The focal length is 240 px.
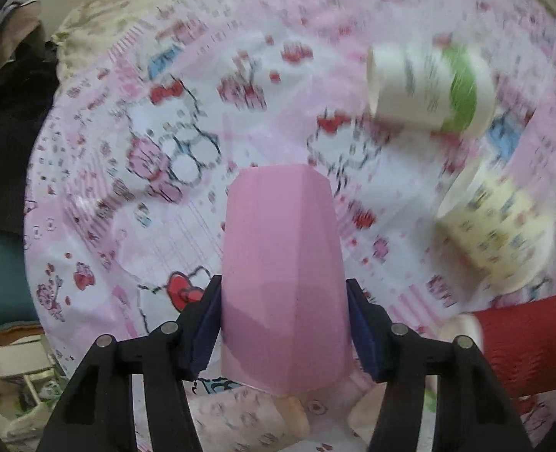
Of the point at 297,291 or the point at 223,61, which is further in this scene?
the point at 223,61

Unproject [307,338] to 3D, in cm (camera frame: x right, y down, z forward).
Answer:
(1.2, 4.8, 9.3)

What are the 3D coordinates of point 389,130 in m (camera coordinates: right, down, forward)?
(0.083, -0.071, 0.153)

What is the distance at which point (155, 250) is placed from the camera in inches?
7.42

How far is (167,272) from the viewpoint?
7.15 inches

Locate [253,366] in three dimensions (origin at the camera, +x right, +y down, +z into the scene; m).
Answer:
(-0.011, 0.063, 0.092)

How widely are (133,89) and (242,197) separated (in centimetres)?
24.9

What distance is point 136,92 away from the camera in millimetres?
217

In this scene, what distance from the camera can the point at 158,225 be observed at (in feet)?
0.634

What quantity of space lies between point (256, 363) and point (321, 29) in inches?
10.61

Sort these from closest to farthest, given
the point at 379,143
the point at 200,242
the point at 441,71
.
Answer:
the point at 441,71 < the point at 379,143 < the point at 200,242

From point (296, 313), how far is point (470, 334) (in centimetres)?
10.4

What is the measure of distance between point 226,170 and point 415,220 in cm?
15.1

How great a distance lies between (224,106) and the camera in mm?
191

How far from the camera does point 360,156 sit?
0.158 meters

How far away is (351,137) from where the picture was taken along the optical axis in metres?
0.161

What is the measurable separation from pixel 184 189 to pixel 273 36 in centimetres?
17.3

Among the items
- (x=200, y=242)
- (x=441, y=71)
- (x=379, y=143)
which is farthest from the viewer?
(x=200, y=242)

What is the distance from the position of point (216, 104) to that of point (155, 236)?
132 millimetres

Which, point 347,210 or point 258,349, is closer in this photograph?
point 258,349

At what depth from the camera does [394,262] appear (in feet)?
0.489

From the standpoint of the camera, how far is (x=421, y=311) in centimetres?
14.0
